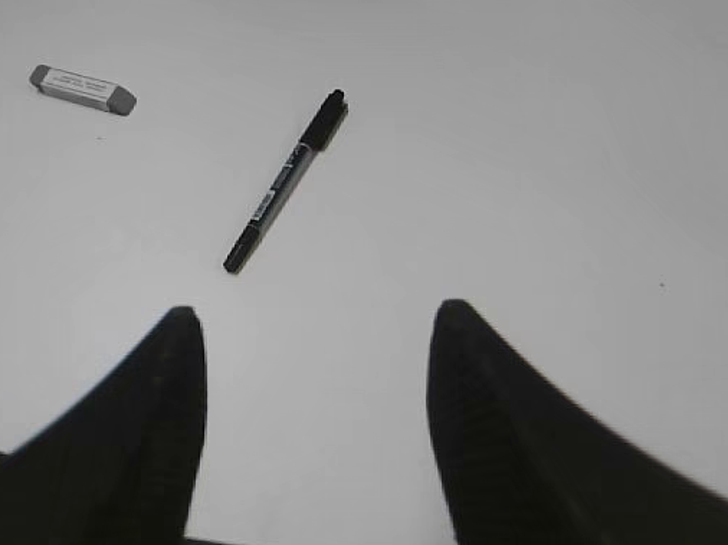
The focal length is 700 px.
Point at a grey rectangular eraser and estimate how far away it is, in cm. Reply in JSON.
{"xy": [81, 89], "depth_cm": 44.0}
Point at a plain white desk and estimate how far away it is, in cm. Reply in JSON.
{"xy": [557, 151], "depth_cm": 43.4}
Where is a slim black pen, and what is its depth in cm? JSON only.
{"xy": [284, 181], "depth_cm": 40.8}
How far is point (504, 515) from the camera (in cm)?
8.4
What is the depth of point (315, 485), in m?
0.331
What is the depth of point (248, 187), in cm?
41.7
